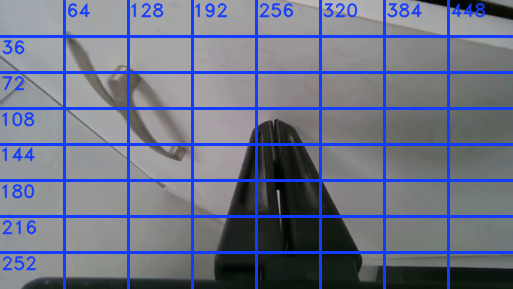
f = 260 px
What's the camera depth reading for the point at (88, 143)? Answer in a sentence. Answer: It's roughly 92.2 cm from the lens.
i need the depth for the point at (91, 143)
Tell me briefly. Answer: Roughly 92.3 cm.
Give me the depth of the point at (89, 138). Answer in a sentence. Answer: I'd say 92.7 cm.
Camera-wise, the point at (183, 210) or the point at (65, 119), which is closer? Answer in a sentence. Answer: The point at (183, 210) is nearer the lens.
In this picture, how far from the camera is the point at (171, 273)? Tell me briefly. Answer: About 74.2 cm.
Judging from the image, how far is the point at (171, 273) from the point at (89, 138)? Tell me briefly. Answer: 55.1 cm or so.
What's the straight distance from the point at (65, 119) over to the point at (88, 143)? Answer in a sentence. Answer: The distance is about 14.7 cm.
